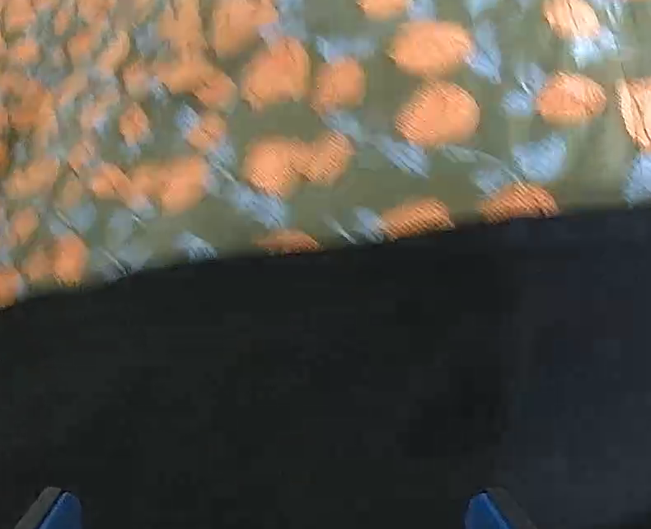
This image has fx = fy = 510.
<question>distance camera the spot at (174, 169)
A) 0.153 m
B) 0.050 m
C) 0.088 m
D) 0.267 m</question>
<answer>D</answer>
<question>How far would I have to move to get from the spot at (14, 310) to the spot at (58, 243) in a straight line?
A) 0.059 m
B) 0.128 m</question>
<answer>A</answer>
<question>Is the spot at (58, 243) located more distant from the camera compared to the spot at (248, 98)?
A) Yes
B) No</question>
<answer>A</answer>
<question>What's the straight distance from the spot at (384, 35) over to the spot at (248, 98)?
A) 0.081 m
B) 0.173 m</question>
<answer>A</answer>
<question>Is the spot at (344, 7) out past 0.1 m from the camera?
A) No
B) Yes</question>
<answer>B</answer>
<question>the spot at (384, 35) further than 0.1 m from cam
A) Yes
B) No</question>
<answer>A</answer>
